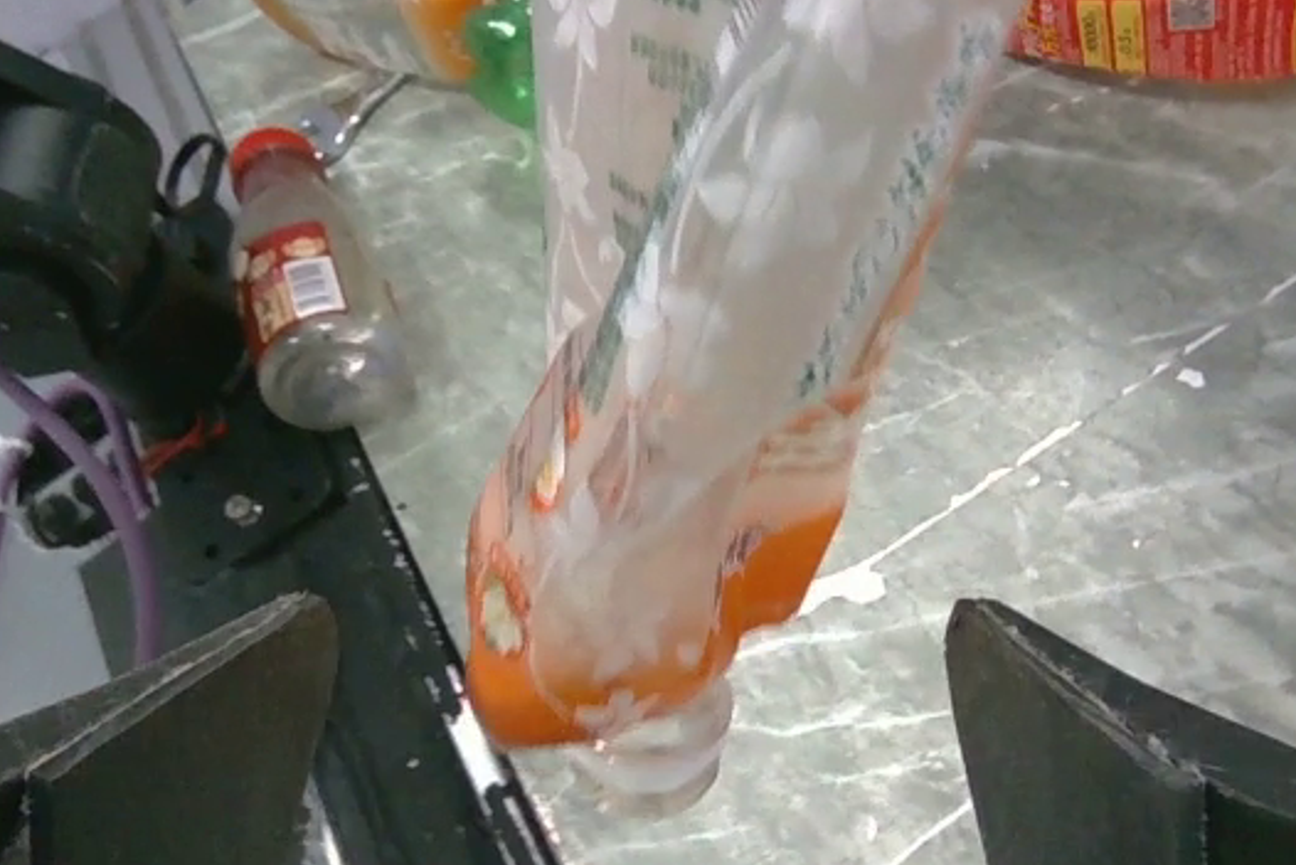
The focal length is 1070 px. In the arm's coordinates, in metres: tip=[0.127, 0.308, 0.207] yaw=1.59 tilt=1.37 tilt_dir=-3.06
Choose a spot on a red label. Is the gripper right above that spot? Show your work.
Red label: at (1181, 35)
Where the gripper would land: (862, 847)
Offset right in the picture ≈ 0.135 m
Offset up in the picture ≈ 0.249 m
Picture right, in the arm's axes = (cos(yaw), sin(yaw)) = (cos(1.59), sin(1.59)) = (-0.019, 1.000)
Picture up, in the arm's axes = (-sin(yaw), cos(yaw)) = (-1.000, -0.019)
Move = offset right × picture right + offset up × picture up = 0.135 × (-0.019, 1.000) + 0.249 × (-1.000, -0.019) = (-0.252, 0.130) m
Goal = tip + move = (0.127, 0.308) + (-0.252, 0.130) = (-0.125, 0.438) m
Length of the move = √((-0.252)² + 0.130²) = 0.284 m
Lined up (within 0.02 m)? 0.284 ≥ 0.02, so no
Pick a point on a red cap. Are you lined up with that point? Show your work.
Red cap: at (267, 141)
Where the gripper would land: (862, 847)
Offset right in the picture ≈ -0.228 m
Offset up in the picture ≈ 0.298 m
Picture right, in the arm's axes = (cos(yaw), sin(yaw)) = (cos(1.59), sin(1.59)) = (-0.019, 1.000)
Picture up, in the arm's axes = (-sin(yaw), cos(yaw)) = (-1.000, -0.019)
Move = offset right × picture right + offset up × picture up = -0.228 × (-0.019, 1.000) + 0.298 × (-1.000, -0.019) = (-0.294, -0.234) m
Goal = tip + move = (0.127, 0.308) + (-0.294, -0.234) = (-0.167, 0.074) m
Length of the move = √((-0.294)² + (-0.234)²) = 0.376 m
Lined up (within 0.02 m)? 0.376 ≥ 0.02, so no
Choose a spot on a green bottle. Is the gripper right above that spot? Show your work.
Green bottle: at (498, 23)
Where the gripper would land: (862, 847)
Offset right in the picture ≈ -0.107 m
Offset up in the picture ≈ 0.305 m
Picture right, in the arm's axes = (cos(yaw), sin(yaw)) = (cos(1.59), sin(1.59)) = (-0.019, 1.000)
Picture up, in the arm's axes = (-sin(yaw), cos(yaw)) = (-1.000, -0.019)
Move = offset right × picture right + offset up × picture up = -0.107 × (-0.019, 1.000) + 0.305 × (-1.000, -0.019) = (-0.303, -0.113) m
Goal = tip + move = (0.127, 0.308) + (-0.303, -0.113) = (-0.176, 0.195) m
Length of the move = √((-0.303)² + (-0.113)²) = 0.323 m
Lined up (within 0.02 m)? 0.323 ≥ 0.02, so no
